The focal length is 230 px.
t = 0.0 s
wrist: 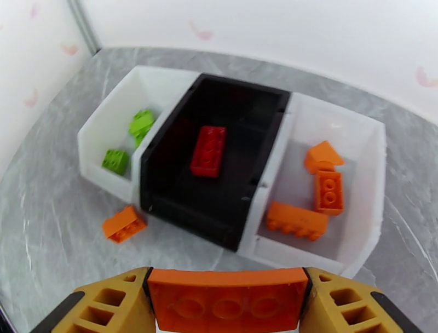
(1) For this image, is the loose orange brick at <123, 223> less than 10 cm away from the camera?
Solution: Nope.
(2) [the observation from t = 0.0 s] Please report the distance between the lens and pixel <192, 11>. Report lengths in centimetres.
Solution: Approximately 39 cm.
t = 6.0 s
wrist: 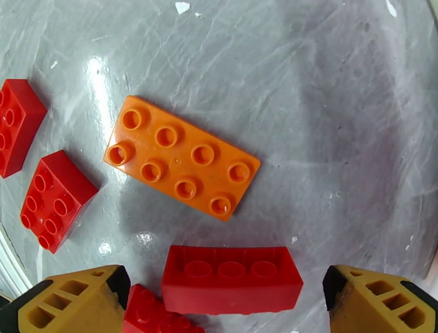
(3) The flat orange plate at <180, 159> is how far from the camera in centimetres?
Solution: Approximately 9 cm.
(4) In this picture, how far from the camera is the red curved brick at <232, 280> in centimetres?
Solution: Approximately 9 cm.
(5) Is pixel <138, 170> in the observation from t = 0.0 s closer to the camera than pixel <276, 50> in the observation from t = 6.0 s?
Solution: Nope.
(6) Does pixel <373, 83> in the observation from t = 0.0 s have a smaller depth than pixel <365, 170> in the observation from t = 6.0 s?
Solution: Nope.
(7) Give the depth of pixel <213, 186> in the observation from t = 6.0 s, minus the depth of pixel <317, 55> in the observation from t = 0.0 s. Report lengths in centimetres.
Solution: -27 cm.
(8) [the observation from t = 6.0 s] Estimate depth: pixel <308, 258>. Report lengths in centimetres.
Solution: Approximately 12 cm.
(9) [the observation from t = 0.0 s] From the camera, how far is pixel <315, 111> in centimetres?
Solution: Approximately 25 cm.
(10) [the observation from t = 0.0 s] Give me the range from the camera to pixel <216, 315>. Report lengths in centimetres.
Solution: Approximately 7 cm.
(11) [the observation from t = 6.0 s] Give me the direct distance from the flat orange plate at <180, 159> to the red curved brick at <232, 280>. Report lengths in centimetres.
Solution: Approximately 6 cm.
